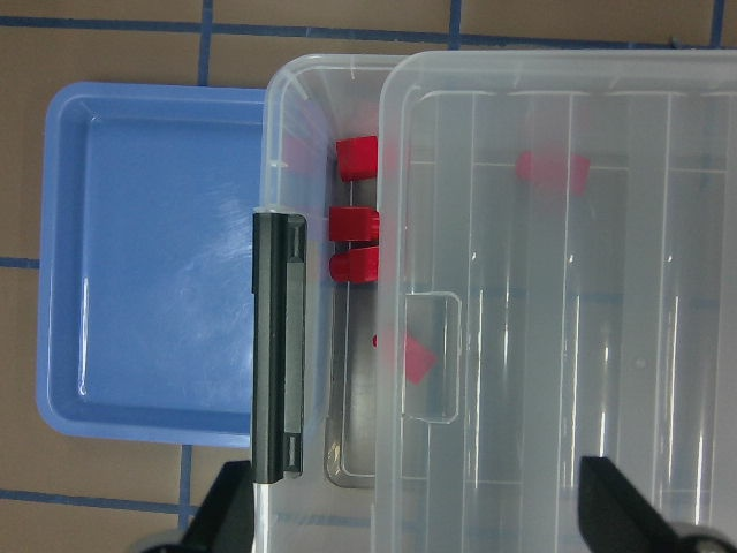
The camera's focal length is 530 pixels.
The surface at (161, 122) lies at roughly fifty-two centimetres from the camera.
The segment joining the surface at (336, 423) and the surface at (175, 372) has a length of seventeen centimetres.
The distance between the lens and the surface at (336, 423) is fifty-two centimetres.
